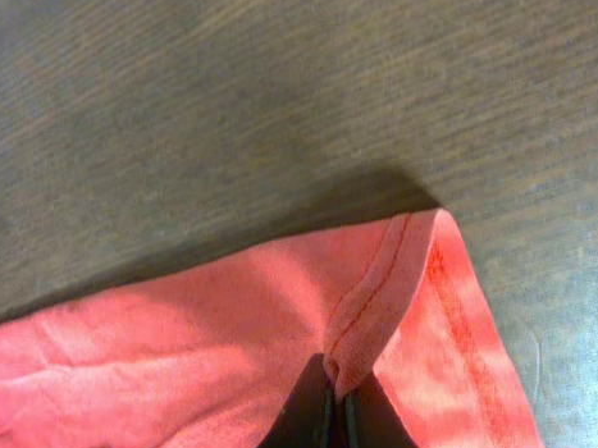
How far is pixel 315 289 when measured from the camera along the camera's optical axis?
0.14m

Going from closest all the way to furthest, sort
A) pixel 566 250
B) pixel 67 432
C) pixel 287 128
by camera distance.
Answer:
1. pixel 566 250
2. pixel 287 128
3. pixel 67 432

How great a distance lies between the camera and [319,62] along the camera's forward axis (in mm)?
134

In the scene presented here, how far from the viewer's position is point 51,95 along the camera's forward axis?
17.0 centimetres

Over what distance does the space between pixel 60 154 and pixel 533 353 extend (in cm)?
18.8

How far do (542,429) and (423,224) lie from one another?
0.08 metres

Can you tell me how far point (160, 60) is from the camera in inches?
6.00

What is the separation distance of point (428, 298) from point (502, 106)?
63mm

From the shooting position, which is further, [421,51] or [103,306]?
[103,306]

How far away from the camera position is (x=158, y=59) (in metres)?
0.15

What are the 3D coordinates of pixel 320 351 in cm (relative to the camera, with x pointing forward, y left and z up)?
(14.2, -0.8, -4.4)

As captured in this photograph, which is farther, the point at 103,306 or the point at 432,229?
the point at 103,306

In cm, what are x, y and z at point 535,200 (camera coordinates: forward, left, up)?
(11.9, -7.1, 0.7)

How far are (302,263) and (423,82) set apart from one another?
7.0 cm

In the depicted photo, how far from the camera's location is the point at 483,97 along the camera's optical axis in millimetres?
120

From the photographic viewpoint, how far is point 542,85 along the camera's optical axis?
0.11 m

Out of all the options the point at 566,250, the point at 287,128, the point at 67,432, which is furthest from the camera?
the point at 67,432

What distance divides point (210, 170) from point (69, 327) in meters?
0.09

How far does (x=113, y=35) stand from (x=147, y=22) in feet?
0.05

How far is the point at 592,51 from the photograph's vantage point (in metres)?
0.11

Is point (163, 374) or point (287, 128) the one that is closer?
point (287, 128)

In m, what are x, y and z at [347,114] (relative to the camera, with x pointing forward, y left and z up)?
(0.134, -0.016, 0.035)

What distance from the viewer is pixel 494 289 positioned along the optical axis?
4.97 inches
